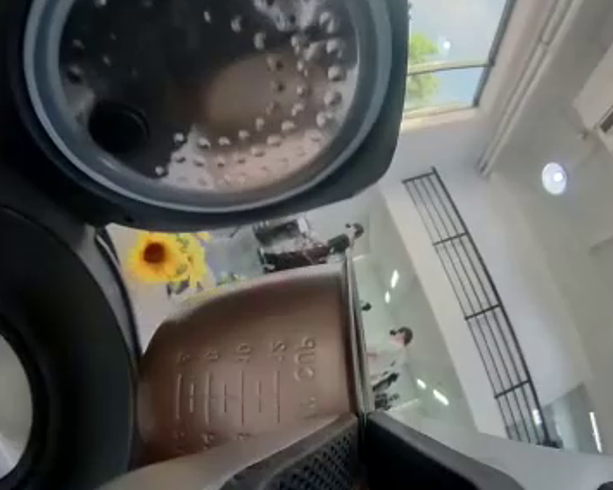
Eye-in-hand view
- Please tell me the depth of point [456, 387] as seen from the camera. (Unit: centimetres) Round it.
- roughly 351 cm
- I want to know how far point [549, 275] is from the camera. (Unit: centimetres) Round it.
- roughly 362 cm
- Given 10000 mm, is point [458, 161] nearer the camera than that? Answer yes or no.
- yes
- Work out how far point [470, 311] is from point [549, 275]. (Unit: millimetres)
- roughly 1876 mm
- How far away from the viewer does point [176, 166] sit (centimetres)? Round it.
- roughly 21 cm
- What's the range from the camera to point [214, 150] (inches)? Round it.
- roughly 8 in
